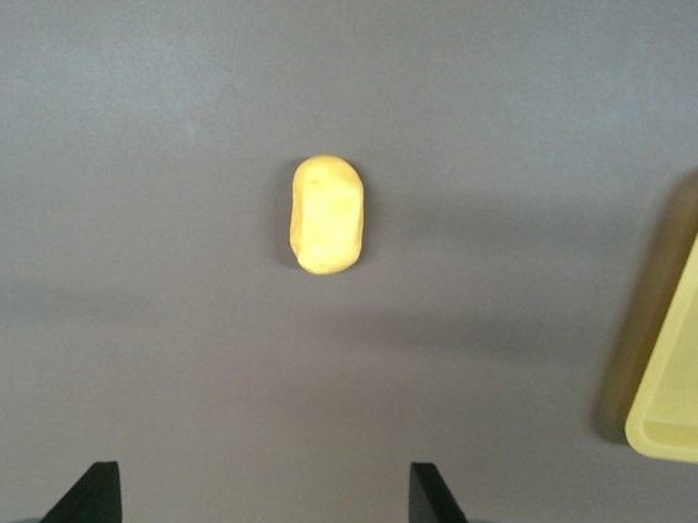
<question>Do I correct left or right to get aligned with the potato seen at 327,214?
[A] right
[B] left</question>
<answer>[A] right</answer>
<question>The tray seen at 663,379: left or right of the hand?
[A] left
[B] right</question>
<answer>[B] right</answer>
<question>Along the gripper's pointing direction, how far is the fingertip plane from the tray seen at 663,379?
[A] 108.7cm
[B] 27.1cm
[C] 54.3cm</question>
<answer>[B] 27.1cm</answer>
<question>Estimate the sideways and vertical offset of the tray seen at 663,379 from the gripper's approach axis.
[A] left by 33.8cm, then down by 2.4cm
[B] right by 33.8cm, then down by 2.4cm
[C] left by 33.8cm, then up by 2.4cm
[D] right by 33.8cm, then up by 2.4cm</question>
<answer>[B] right by 33.8cm, then down by 2.4cm</answer>
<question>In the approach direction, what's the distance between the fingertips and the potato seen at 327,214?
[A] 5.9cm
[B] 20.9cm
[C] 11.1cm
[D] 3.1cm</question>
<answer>[B] 20.9cm</answer>
